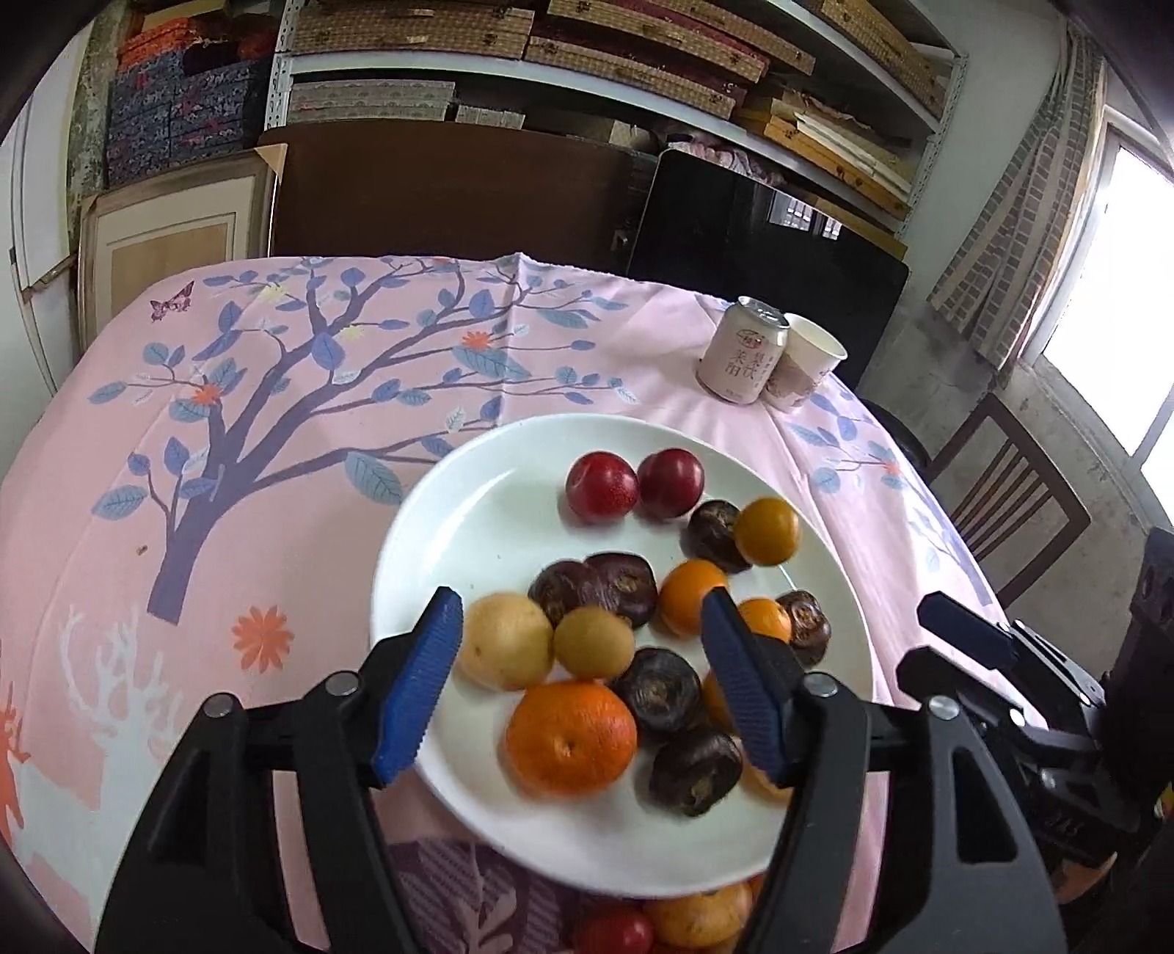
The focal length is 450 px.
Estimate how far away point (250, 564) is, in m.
0.180
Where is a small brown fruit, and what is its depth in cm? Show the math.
Position in the image: (595, 643)
Edge pixels: (556, 627), (629, 664)
Size in the image = √((629 − 556)² + (664 − 627)²) = 82 px
Actual size ≈ 3.1 cm
Distance = focal length × actual size / size in the image = 450 × 3.1 / 82 = 17.0 cm
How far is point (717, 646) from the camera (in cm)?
10.2
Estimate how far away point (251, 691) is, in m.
0.141
